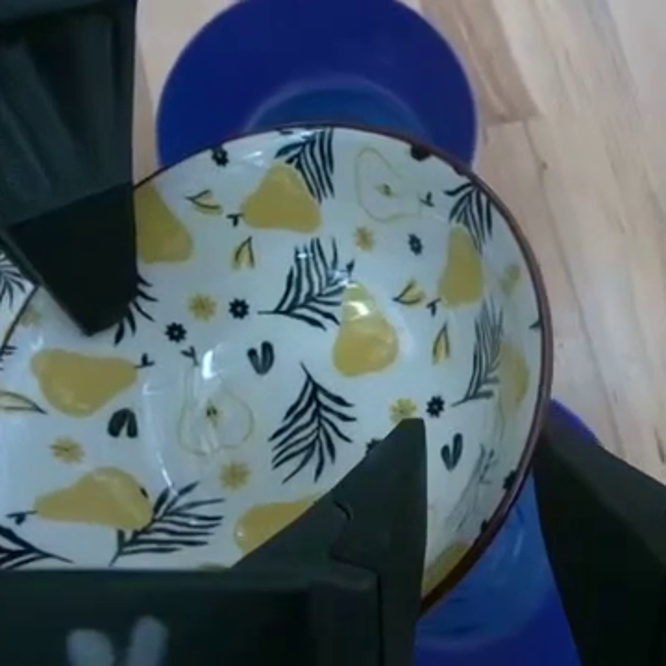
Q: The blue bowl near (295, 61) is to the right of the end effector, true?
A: No
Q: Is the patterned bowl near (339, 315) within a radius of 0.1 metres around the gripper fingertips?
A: Yes
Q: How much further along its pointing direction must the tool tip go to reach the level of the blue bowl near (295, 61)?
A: 7.3 inches
